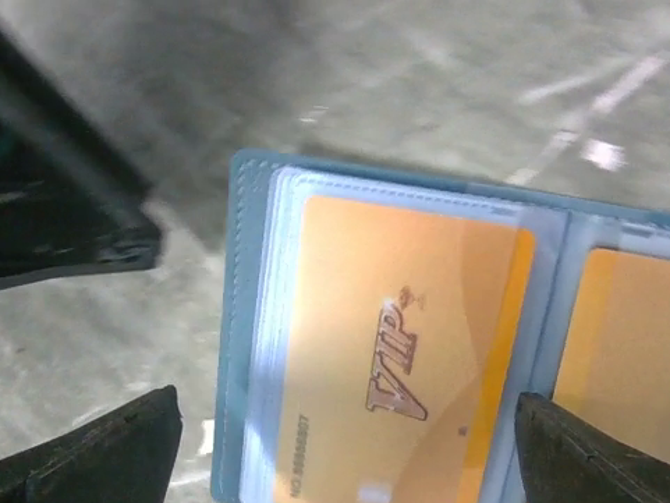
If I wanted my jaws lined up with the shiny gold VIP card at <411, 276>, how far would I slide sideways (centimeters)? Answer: 1.6 cm to the right.
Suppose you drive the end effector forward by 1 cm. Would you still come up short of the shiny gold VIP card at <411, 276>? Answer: Yes.
